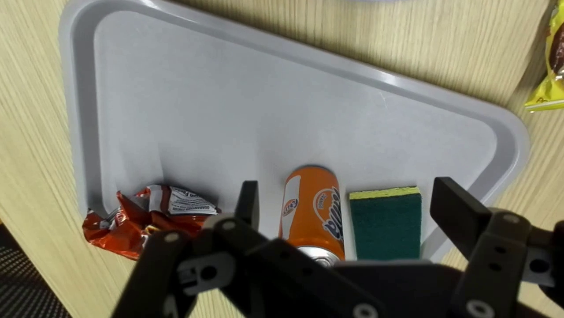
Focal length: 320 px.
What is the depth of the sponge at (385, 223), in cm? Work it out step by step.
Actual size: about 7.0 cm
Edge pixels: (351, 225), (420, 222)
Apparent size = sqrt((420 - 351)^2 + (225 - 222)^2) = 69 px
Depth = focal length * actual size / apparent size = 320 * 7.0 / 69 = 32.5 cm
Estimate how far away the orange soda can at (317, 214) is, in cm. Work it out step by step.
Actual size: about 5.3 cm
Edge pixels: (280, 218), (341, 213)
Apparent size = sqrt((341 - 280)^2 + (218 - 213)^2) = 61 px
Depth = focal length * actual size / apparent size = 320 * 5.3 / 61 = 27.8 cm
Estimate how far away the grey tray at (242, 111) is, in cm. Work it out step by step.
Actual size: about 41.0 cm
Edge pixels: (66, 98), (519, 173)
Apparent size = sqrt((519 - 66)^2 + (173 - 98)^2) = 459 px
Depth = focal length * actual size / apparent size = 320 * 41.0 / 459 = 28.6 cm
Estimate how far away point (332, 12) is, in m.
0.246
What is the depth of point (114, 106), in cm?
29.8
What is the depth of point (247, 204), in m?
0.132
